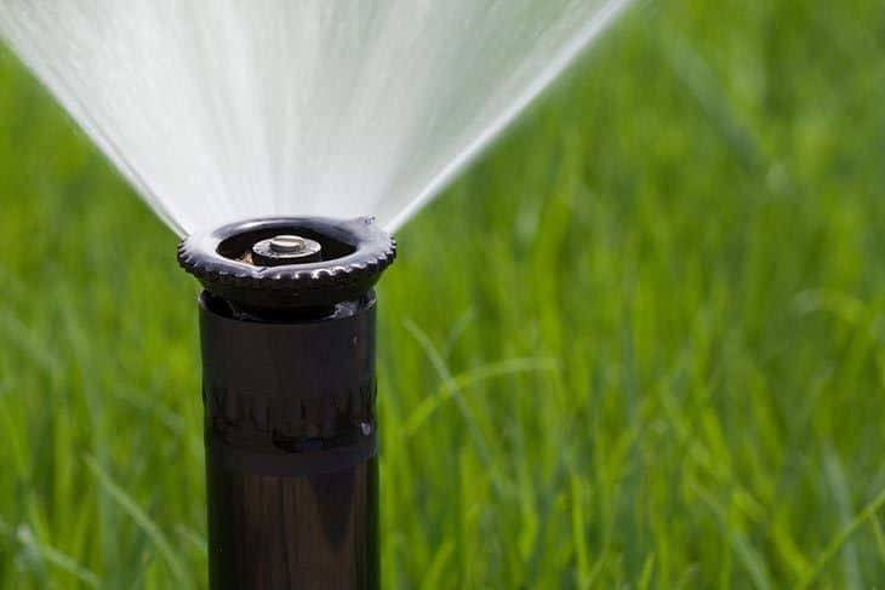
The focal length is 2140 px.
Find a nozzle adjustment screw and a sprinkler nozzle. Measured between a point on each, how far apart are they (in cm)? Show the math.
Nozzle adjustment screw: at (286, 251), depth ≈ 22.3 cm
Sprinkler nozzle: at (287, 263), depth ≈ 22.1 cm
Offset in the image plane ≈ 0.1 cm
Depth offset = 22.3 - 22.1 = 0.2 cm
Distance = √(offset in the image plane² + depth offset²) = √(0.1² + 0.2²) = 0.2 cm
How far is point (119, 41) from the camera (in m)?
0.264
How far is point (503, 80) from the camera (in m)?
0.270
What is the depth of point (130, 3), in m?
0.268
